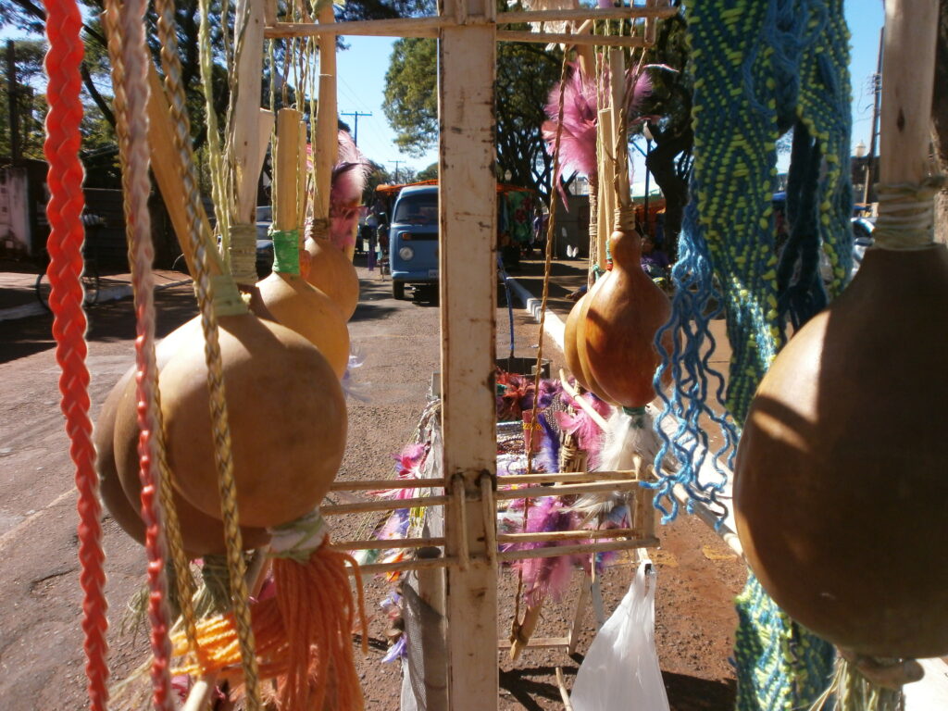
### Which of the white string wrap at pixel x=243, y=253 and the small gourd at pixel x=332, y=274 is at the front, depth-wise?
white string wrap

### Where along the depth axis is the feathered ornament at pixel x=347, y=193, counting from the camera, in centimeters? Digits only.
120.0

